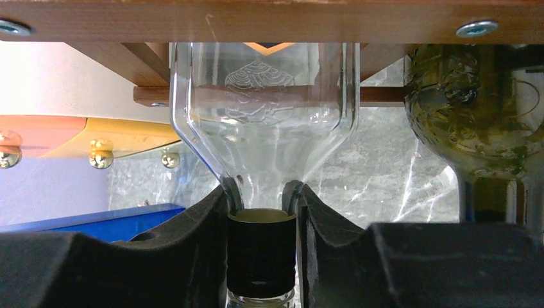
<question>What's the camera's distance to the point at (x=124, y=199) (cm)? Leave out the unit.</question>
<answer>60.5</answer>
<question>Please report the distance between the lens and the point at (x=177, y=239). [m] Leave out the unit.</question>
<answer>0.070</answer>
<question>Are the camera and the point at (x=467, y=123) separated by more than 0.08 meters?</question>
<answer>yes</answer>
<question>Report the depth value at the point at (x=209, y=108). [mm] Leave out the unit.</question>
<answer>91</answer>
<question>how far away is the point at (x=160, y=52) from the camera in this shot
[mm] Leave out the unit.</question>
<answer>126</answer>
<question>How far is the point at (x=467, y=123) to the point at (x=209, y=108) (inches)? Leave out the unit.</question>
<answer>3.9</answer>
